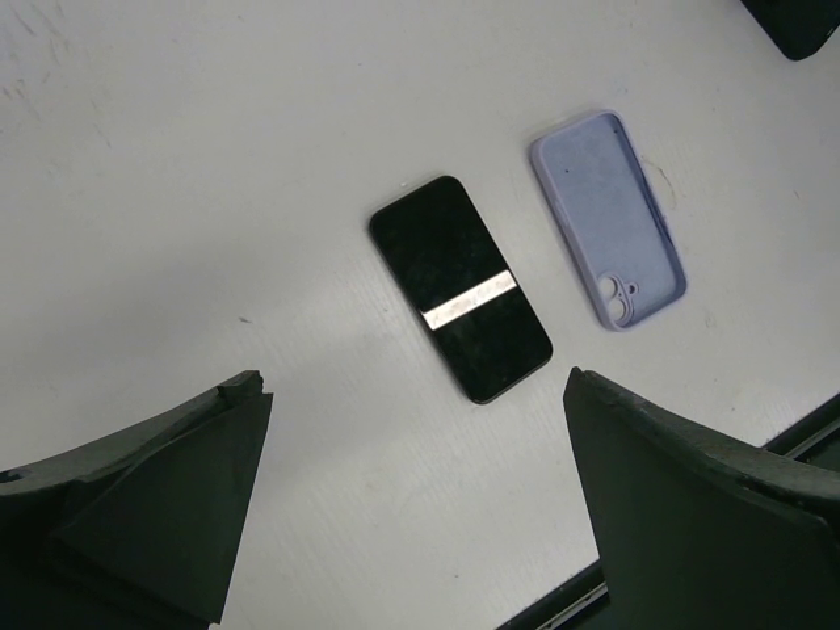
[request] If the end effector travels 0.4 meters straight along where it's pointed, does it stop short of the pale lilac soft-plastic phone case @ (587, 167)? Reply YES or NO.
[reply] NO
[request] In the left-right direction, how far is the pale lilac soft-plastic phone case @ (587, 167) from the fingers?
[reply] 0.117 meters right
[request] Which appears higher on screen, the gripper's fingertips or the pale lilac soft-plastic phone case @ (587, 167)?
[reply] the pale lilac soft-plastic phone case @ (587, 167)
